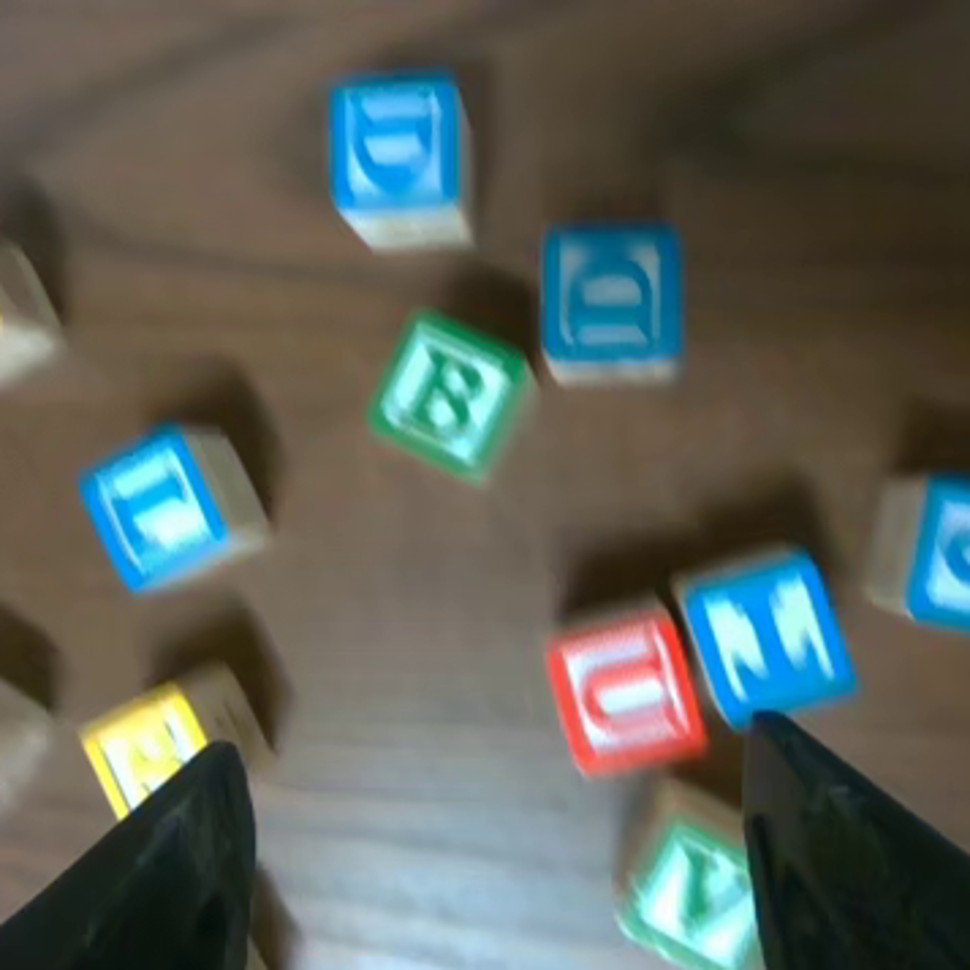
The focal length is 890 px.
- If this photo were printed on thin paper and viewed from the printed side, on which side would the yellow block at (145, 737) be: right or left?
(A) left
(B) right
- A
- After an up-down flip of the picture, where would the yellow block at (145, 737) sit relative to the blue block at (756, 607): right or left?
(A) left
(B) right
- A
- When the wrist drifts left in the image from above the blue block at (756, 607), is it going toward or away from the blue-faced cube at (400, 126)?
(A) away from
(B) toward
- B
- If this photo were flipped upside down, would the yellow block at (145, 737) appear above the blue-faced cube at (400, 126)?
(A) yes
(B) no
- A
